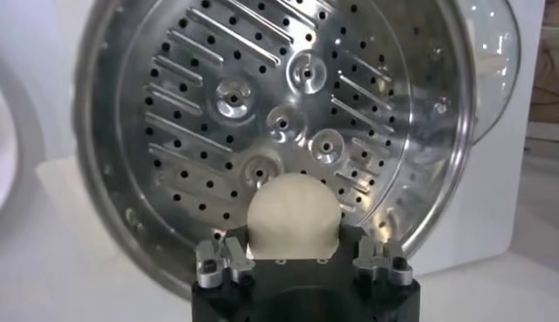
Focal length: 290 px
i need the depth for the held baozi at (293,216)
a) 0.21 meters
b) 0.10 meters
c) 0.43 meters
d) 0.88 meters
a) 0.21 meters
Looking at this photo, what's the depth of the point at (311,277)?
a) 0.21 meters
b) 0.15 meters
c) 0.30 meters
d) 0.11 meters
b) 0.15 meters
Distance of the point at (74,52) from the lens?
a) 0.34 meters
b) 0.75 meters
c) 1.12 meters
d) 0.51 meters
a) 0.34 meters
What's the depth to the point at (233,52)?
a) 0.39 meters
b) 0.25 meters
b) 0.25 meters
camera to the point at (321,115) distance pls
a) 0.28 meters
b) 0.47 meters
a) 0.28 meters
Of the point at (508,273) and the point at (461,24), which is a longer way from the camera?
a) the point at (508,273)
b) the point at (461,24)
a) the point at (508,273)
